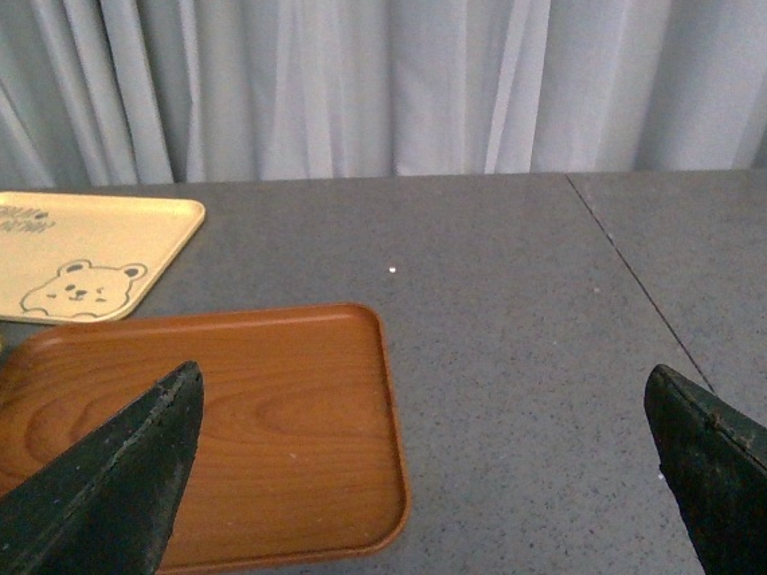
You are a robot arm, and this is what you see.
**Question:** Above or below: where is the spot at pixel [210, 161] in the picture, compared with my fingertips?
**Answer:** above

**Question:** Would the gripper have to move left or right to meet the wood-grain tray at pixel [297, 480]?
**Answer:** left

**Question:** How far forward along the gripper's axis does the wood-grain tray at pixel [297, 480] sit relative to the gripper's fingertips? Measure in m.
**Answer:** 0.149 metres

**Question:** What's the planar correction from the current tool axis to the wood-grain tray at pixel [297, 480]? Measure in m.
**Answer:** 0.062 metres left, 0.225 metres down

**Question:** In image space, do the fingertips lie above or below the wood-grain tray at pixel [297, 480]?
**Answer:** above

